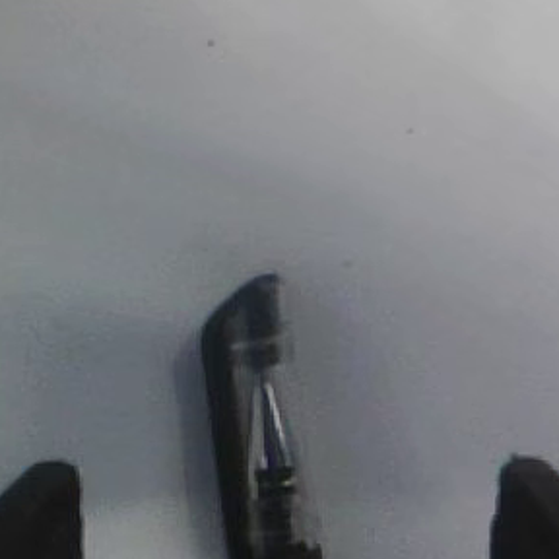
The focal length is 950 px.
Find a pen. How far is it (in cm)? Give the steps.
Location: (245, 348)
Edge pixels: (225, 536), (315, 523)
Span in pixels = √((315 − 225)² + (536 − 523)²) = 91 px
Actual span ≈ 1.3 cm
Depth = focal length × actual span ÷ span in pixels = 950 × 1.3 ÷ 91 = 13.6 cm
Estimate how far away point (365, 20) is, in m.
0.141
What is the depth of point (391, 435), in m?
0.138
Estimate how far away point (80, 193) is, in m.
0.138
